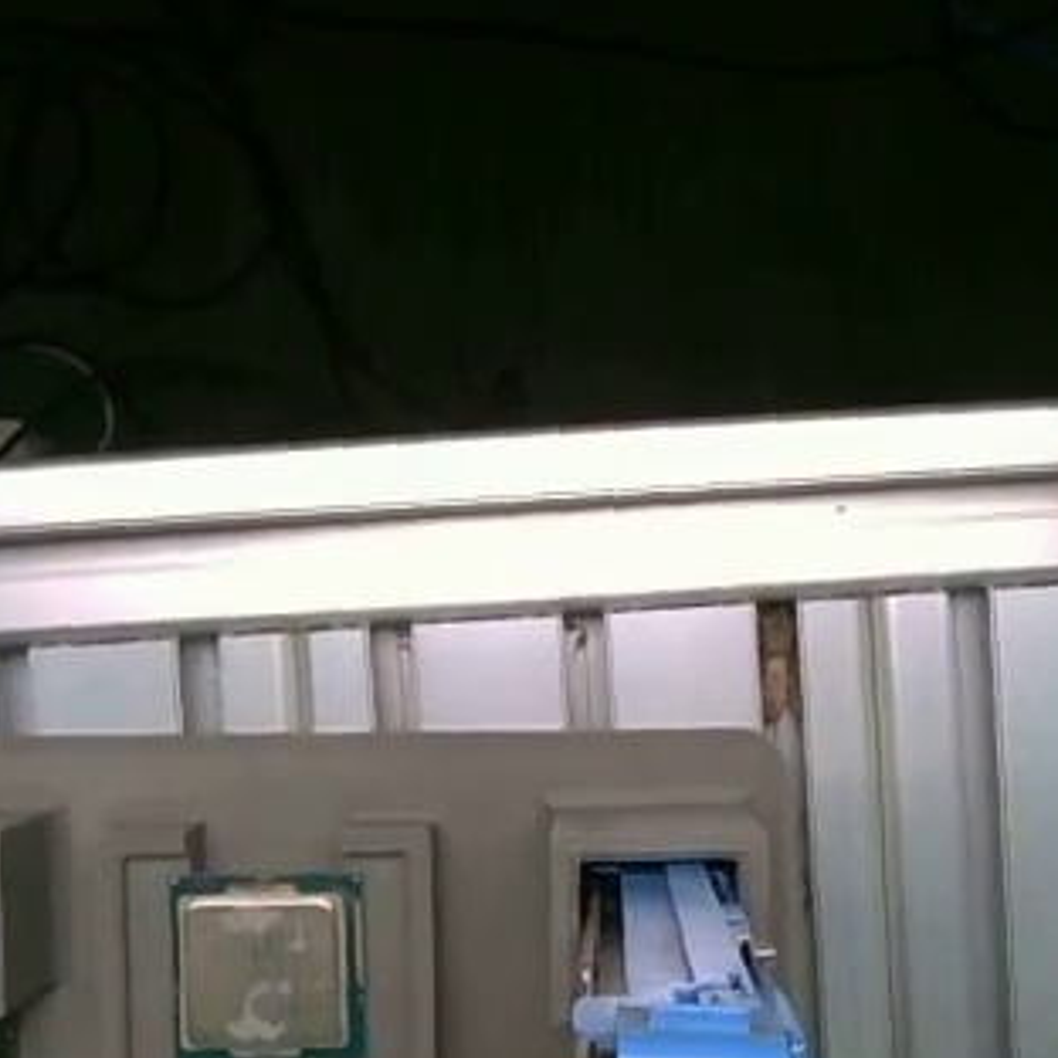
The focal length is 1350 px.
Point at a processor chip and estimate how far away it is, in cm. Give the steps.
Pixel: (269, 971)
Endpoints: (175, 973), (362, 969)
Apparent size = sqrt((362 - 175)^2 + (973 - 969)^2) = 187 px
Physical size ≈ 3.6 cm
Distance from the camera = focal length * physical size / apparent size = 1350 * 3.6 / 187 = 26.0 cm
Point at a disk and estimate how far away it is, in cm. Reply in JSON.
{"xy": [679, 1032], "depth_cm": 14.4}
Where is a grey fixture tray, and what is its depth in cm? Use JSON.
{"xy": [449, 785], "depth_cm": 26.9}
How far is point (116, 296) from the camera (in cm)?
110.6
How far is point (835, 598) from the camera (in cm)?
28.1
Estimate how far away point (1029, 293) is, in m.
1.121
